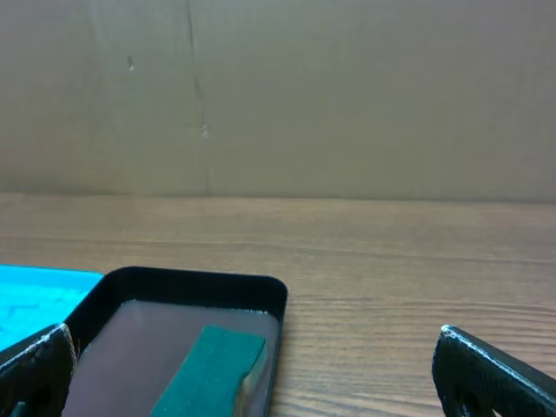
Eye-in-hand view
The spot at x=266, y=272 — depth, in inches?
18 in.
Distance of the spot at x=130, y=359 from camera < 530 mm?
Yes.
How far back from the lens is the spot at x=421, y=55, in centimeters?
52 cm.
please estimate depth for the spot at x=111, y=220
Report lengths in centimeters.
58 cm.
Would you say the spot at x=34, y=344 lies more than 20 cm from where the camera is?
No.
